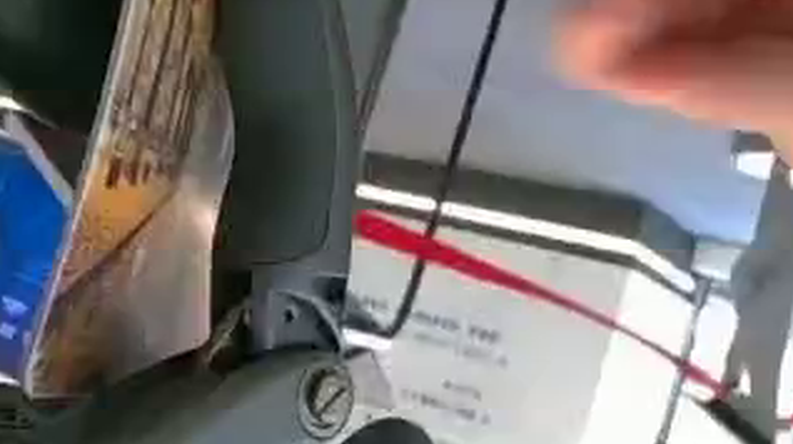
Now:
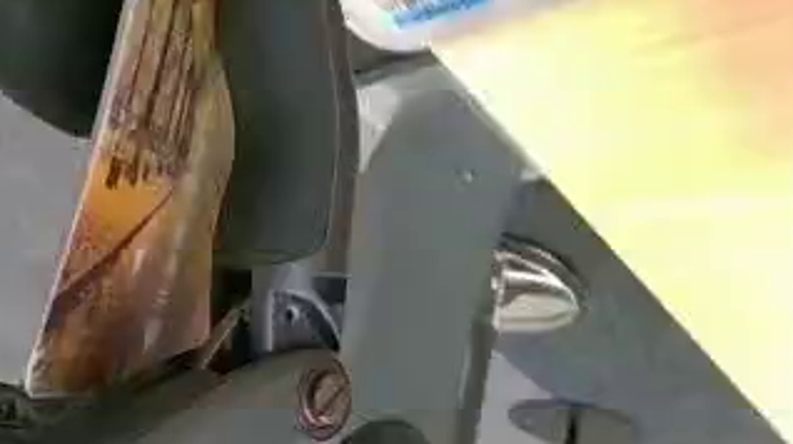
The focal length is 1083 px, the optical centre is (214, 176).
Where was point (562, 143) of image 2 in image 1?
out of view
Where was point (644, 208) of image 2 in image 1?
out of view
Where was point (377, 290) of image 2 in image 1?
out of view
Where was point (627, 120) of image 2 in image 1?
out of view
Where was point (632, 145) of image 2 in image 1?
out of view
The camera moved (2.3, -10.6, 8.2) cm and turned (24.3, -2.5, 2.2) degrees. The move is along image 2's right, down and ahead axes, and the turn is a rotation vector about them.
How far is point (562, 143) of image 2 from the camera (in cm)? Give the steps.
Same point in image 1: out of view, so can't triangulate
Estimated depth ≈ 26.1 cm
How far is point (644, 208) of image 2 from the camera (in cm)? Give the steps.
Same point in image 1: out of view, so can't triangulate
Estimated depth ≈ 27.3 cm
